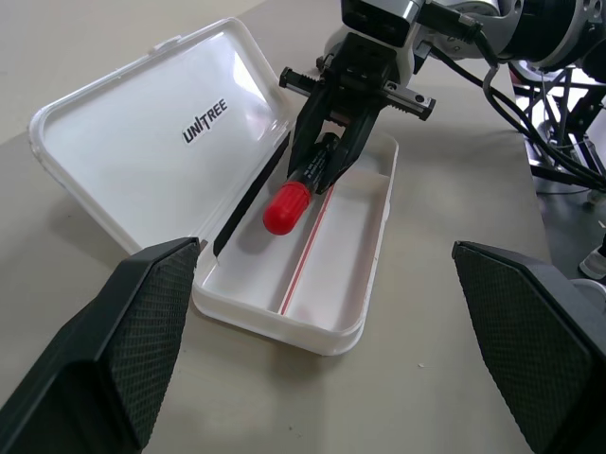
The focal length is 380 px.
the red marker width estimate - 1.6 centimeters
